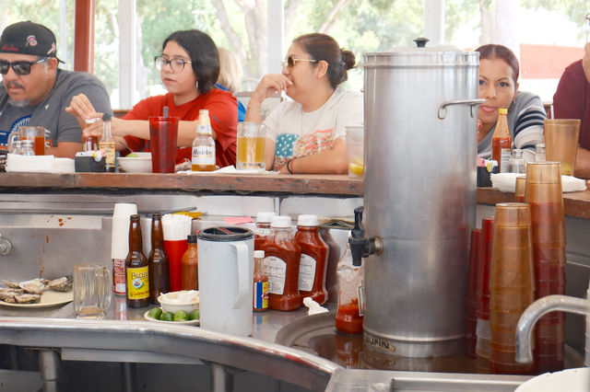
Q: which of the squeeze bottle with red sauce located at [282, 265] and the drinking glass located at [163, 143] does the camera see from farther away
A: The drinking glass
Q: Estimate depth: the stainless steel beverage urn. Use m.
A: Approximately 1.90 metres
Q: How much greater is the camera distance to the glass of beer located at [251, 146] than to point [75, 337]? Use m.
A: Approximately 1.16 metres
